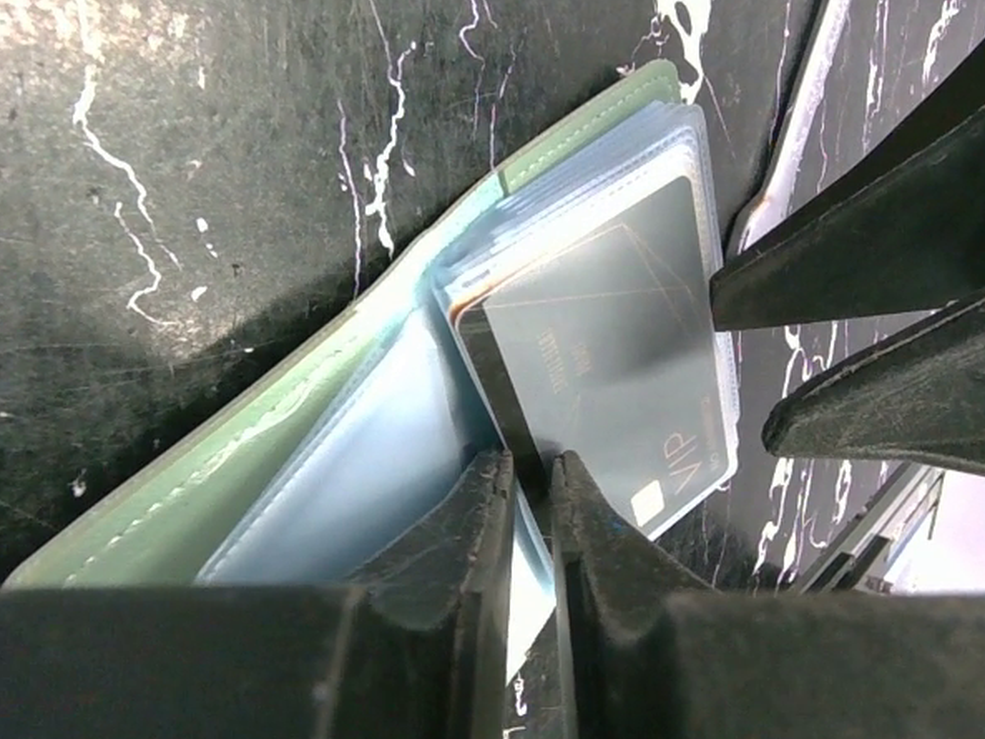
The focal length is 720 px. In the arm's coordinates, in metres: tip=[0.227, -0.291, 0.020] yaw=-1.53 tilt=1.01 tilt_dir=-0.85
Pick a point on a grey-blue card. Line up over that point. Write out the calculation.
Grey-blue card: pixel (613, 372)
Spot straight below the gripper: (494, 451)
Error right in the picture ~ 0.016 m
Error up in the picture ~ 0.017 m
Picture right, in the arm's axes = (cos(yaw), sin(yaw)) = (cos(-1.53), sin(-1.53)) = (0.041, -0.999)
Picture up, in the arm's axes = (-sin(yaw), cos(yaw)) = (0.999, 0.041)
Move = error right * picture right + error up * picture up = 0.016 * (0.041, -0.999) + 0.017 * (0.999, 0.041) = (0.018, -0.015) m
New position = tip + move = (0.227, -0.291) + (0.018, -0.015) = (0.245, -0.306) m
Length of the move = sqrt(0.018**2 + (-0.015)**2) = 0.023 m
Already lined up (within 0.02 m)? 0.023 >= 0.02, so no
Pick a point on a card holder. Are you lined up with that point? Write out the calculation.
Card holder: pixel (183, 497)
Spot straight below the gripper: (494, 451)
Error right in the picture ~ -0.068 m
Error up in the picture ~ 0.018 m (measured parallel to the ground, though from here the point appears below the landing spot)
Picture right, in the arm's axes = (cos(yaw), sin(yaw)) = (cos(-1.53), sin(-1.53)) = (0.041, -0.999)
Picture up, in the arm's axes = (-sin(yaw), cos(yaw)) = (0.999, 0.041)
Move = error right * picture right + error up * picture up = -0.068 * (0.041, -0.999) + 0.018 * (0.999, 0.041) = (0.015, 0.069) m
New position = tip + move = (0.227, -0.291) + (0.015, 0.069) = (0.242, -0.222) m
Length of the move = sqrt(0.015**2 + 0.069**2) = 0.071 m
Lined up (within 0.02 m)? 0.071 >= 0.02, so no
